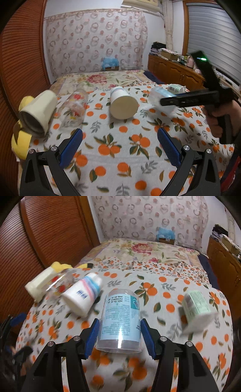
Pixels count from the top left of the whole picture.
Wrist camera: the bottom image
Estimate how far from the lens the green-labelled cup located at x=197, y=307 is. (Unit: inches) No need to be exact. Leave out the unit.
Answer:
4
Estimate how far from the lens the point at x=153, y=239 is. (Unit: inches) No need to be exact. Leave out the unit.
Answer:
61
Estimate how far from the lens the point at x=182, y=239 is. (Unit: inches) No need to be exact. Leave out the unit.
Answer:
49
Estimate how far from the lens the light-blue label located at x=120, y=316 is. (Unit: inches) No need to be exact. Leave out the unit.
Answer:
4
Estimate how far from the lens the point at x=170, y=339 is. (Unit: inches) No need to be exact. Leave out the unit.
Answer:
5
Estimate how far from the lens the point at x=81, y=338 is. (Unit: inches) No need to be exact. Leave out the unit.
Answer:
3
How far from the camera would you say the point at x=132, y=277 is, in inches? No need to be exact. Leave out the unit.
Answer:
10
